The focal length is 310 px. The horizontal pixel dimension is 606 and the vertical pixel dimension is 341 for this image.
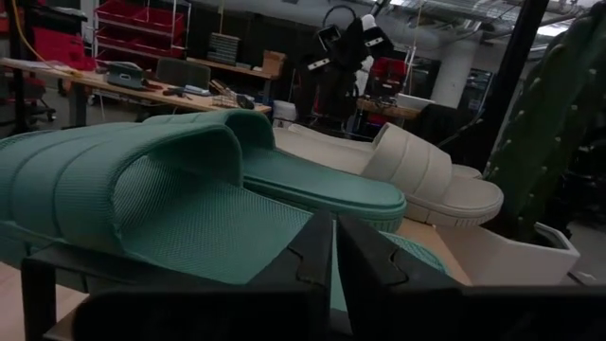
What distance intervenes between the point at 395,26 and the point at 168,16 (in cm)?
329.2

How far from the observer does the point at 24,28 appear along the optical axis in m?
2.221

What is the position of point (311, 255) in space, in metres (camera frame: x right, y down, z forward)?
(0.002, 0.019, 0.071)

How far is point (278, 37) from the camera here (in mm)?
4391

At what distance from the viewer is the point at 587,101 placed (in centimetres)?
28.1

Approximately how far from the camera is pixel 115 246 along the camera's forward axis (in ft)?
0.384

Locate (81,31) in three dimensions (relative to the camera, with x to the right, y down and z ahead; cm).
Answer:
(-185.4, -117.7, 252.1)

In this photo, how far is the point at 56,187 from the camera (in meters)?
0.115

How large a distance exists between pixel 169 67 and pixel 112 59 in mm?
2240

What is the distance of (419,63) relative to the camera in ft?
15.422

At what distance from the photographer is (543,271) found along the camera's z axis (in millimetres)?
311

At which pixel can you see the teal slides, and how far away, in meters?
(151, 194), 0.163 meters

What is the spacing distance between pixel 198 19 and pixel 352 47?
4595 millimetres

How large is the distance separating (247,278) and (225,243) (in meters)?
0.025

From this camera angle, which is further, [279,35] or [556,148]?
[279,35]

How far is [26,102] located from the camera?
99.13 inches

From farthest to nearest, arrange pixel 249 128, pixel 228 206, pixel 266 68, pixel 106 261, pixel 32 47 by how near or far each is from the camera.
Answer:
pixel 266 68, pixel 32 47, pixel 249 128, pixel 228 206, pixel 106 261

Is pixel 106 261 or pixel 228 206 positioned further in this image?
pixel 228 206

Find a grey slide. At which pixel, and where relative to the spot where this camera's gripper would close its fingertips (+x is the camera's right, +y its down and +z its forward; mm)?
[421, 169], offset (99, -23, 176)
